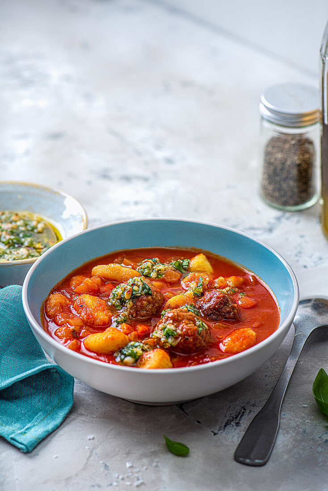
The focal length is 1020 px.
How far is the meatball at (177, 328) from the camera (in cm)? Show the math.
Edges: (151, 334), (210, 334)
Actual size ≈ 3.9 cm
Size in pixels = 210 - 151 = 59 px
Depth = focal length · actual size / size in pixels = 1020 · 3.9 / 59 = 67.4 cm
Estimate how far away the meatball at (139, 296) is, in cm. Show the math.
Edges: (108, 299), (164, 299)
Actual size ≈ 3.9 cm
Size in pixels = 164 - 108 = 56 px
Depth = focal length · actual size / size in pixels = 1020 · 3.9 / 56 = 71.0 cm
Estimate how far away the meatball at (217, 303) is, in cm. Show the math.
Edges: (196, 305), (237, 305)
Actual size ≈ 2.9 cm
Size in pixels = 237 - 196 = 41 px
Depth = focal length · actual size / size in pixels = 1020 · 2.9 / 41 = 72.1 cm
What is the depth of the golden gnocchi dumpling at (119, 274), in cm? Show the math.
Edges: (94, 266), (138, 276)
Actual size ≈ 3.4 cm
Size in pixels = √((138 - 94)² + (276 - 266)²) = 45 px
Depth = focal length · actual size / size in pixels = 1020 · 3.4 / 45 = 77.1 cm
